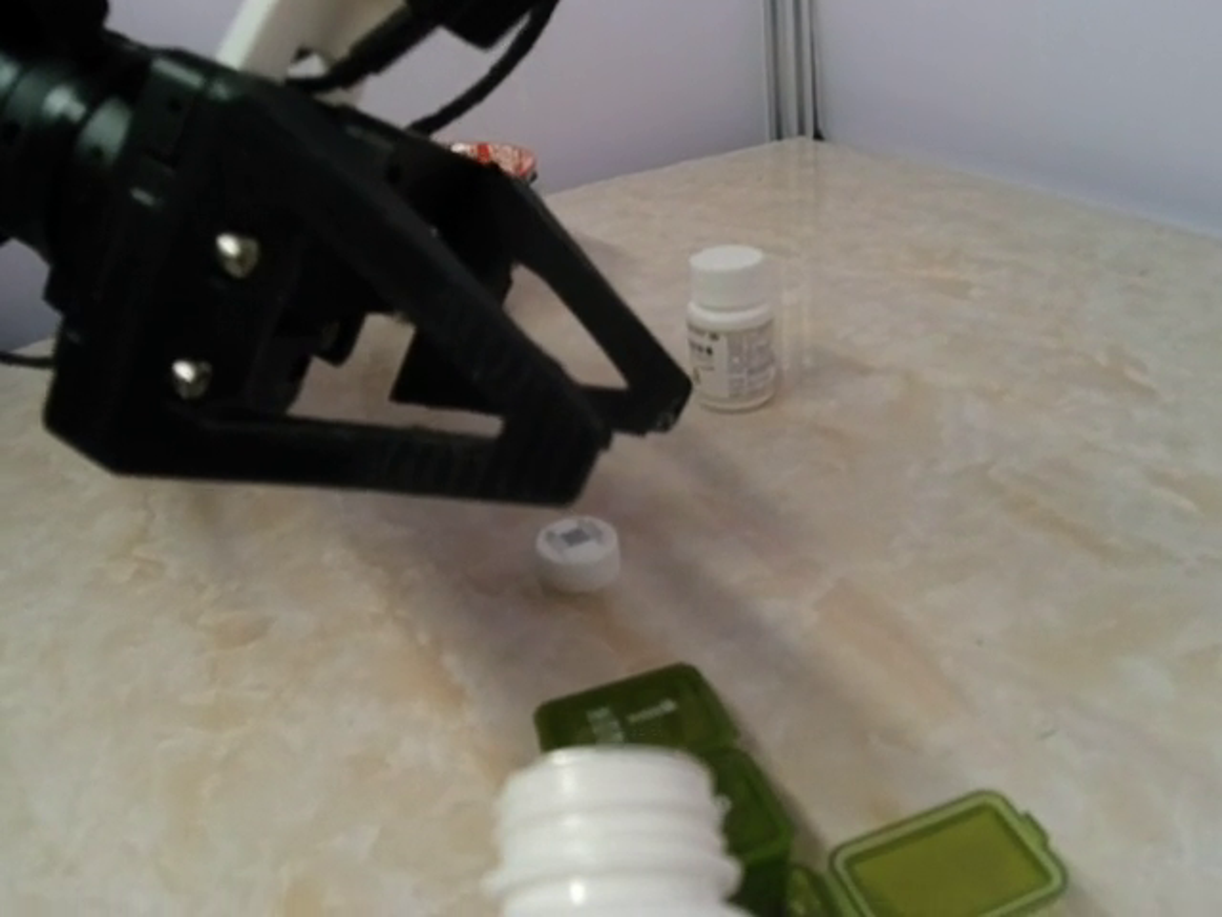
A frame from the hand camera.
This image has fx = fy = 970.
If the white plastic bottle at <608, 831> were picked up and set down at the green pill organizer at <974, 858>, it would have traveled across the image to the right.
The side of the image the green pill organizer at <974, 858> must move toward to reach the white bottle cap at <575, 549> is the left.
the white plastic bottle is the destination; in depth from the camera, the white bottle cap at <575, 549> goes closer
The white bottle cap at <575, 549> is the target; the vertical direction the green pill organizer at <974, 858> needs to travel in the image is up.
